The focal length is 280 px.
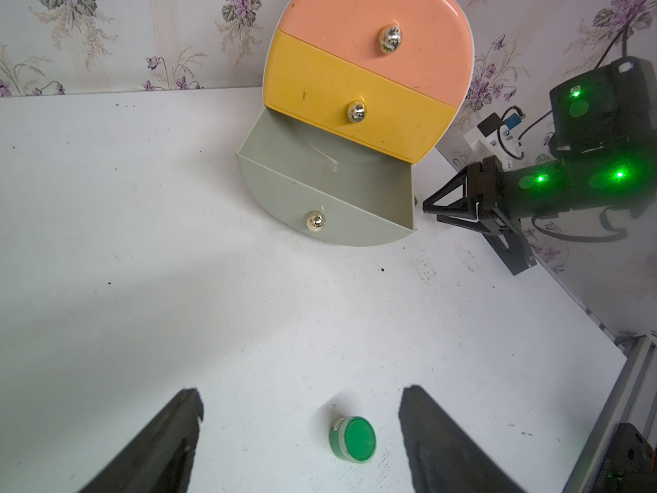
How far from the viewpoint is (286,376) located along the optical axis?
0.286m

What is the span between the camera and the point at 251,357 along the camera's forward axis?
282 mm

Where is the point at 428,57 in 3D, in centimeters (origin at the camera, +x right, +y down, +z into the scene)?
(9.9, -17.7, 28.5)

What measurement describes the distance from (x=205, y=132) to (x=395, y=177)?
0.296 meters

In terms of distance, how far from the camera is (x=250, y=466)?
238mm

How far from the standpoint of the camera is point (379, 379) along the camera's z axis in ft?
1.061

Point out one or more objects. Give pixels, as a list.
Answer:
- grey-green bottom drawer (323, 179)

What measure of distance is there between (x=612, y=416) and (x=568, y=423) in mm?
87

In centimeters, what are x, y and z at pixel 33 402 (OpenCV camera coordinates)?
(-23.7, 11.8, 20.1)

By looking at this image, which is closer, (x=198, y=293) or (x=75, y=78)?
(x=198, y=293)

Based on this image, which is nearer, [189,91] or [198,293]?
[198,293]

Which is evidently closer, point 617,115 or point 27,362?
point 27,362

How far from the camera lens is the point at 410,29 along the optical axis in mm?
266

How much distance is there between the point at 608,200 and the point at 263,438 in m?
0.395

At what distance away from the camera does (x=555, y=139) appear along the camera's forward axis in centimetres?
32.9

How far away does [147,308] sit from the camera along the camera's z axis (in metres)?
0.265

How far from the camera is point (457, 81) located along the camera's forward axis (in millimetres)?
300

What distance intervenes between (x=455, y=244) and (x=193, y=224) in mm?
419
